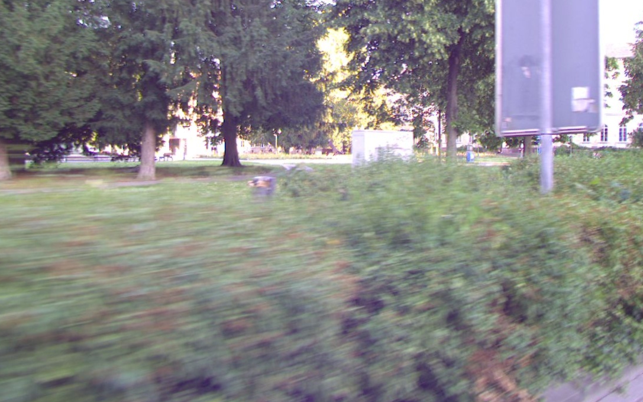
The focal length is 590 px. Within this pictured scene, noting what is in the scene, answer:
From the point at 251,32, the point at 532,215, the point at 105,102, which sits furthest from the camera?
the point at 105,102

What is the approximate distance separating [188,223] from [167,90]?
9.32 meters

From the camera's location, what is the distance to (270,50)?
18.5 metres

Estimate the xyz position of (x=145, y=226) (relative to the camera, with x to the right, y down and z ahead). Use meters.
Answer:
(-2.88, 0.39, 9.60)

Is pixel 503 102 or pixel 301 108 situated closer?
pixel 503 102

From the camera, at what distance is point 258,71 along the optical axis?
18.7 meters

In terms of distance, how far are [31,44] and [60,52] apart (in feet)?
9.27

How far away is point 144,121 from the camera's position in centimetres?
2096

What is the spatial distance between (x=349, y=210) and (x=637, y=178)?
4017 mm

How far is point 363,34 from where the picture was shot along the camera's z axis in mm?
20079

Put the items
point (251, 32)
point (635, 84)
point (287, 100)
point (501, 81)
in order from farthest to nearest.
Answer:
point (635, 84) → point (287, 100) → point (251, 32) → point (501, 81)

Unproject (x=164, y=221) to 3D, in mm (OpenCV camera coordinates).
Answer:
(-2739, 330, 10252)

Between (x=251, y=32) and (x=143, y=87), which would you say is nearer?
(x=251, y=32)

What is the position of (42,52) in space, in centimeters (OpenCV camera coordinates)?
(-762, -388, 1563)

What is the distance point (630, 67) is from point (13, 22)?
100ft

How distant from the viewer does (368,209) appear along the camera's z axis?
332cm

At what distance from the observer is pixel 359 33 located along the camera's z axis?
692 inches

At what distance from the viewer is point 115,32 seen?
19123mm

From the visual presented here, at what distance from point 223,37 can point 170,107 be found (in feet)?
13.4

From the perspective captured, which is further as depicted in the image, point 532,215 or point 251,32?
point 251,32

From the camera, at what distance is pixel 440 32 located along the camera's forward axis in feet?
50.4

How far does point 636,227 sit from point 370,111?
16281mm

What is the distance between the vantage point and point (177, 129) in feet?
83.6
